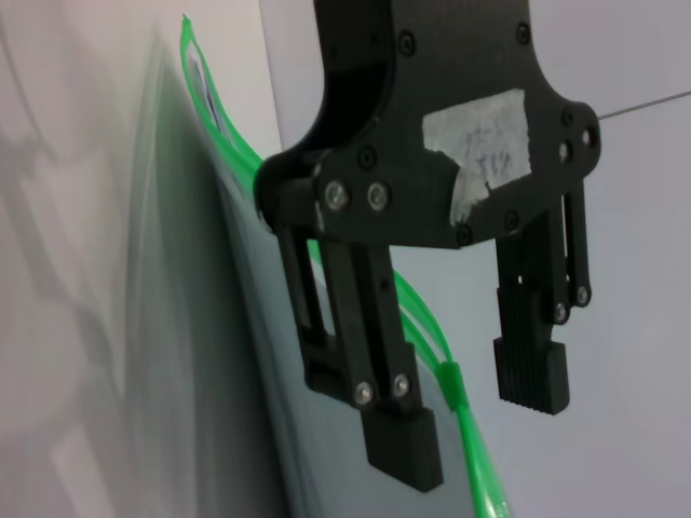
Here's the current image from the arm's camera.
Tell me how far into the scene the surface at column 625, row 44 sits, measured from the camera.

That's 48.1 cm.

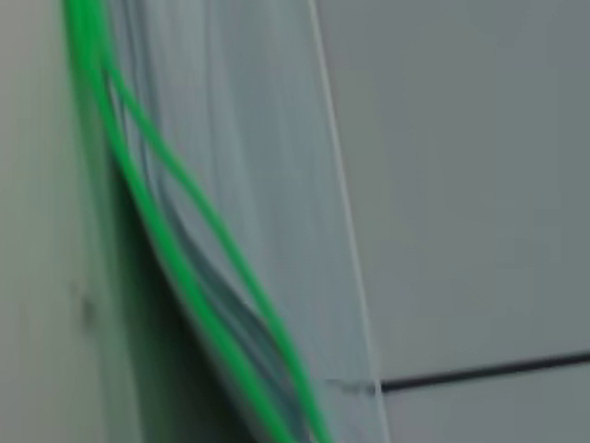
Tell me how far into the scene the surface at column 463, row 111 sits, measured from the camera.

That's 43.5 cm.

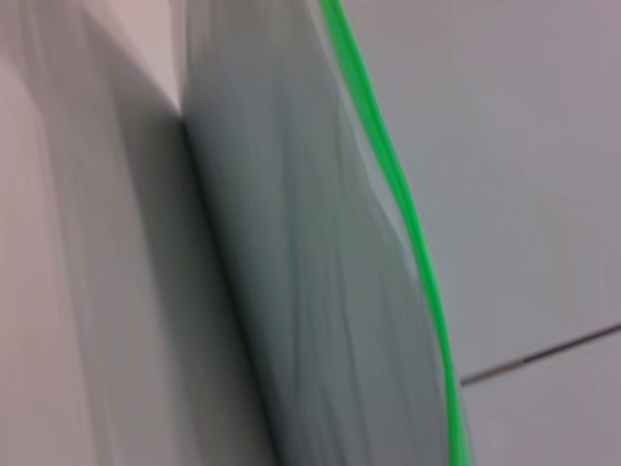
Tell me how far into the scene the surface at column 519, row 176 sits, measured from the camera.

That's 40.8 cm.

